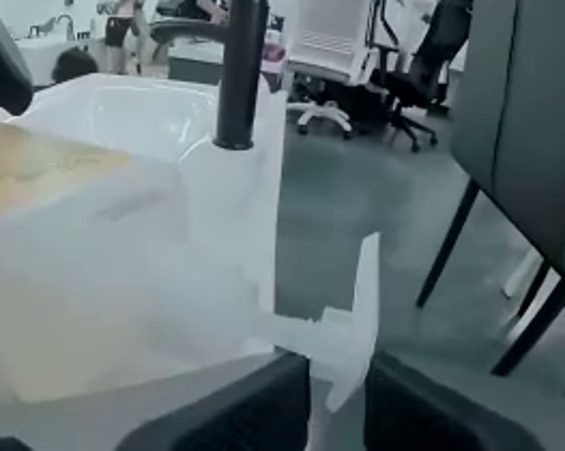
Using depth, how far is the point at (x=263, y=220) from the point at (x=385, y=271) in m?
0.81 metres
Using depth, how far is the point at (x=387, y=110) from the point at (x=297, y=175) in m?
1.41 metres
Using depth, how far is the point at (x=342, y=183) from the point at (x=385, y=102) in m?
1.34 metres
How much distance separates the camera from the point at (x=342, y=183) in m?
1.47 metres
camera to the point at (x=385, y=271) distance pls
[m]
0.96 metres
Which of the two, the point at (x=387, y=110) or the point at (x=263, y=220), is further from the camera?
The point at (x=387, y=110)
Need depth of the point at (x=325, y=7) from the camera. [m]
1.61 metres
